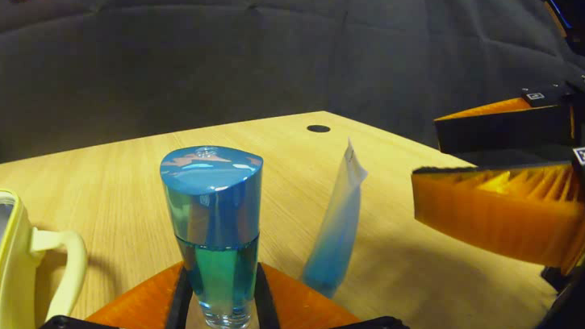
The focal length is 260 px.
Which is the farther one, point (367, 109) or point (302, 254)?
point (367, 109)

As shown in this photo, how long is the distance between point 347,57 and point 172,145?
59.5 centimetres

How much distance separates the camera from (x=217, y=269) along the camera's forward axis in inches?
3.92

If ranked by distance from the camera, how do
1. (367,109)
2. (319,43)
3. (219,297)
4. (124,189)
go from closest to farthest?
(219,297), (124,189), (319,43), (367,109)

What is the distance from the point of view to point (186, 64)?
0.491 m

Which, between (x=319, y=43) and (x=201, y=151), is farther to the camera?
(x=319, y=43)

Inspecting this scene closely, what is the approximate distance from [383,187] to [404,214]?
0.233ft

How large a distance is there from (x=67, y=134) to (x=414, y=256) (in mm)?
669

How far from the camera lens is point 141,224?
0.818 feet

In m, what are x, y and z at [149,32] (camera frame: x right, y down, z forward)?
(-0.274, -0.313, 0.405)

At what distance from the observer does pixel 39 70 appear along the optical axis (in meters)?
0.293

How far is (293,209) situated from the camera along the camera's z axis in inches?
12.08

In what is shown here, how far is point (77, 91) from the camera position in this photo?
37.5 cm

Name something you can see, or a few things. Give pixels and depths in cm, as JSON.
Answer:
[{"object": "blue-capped bottle", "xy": [215, 228], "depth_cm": 8.7}, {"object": "wooden table", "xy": [128, 184], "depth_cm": 32.9}]

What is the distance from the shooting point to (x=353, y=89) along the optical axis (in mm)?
818

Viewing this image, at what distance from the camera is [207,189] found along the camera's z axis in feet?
0.259

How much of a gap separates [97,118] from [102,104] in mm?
38

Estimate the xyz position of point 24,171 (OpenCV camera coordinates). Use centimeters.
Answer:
(-53.8, 2.3, 31.4)
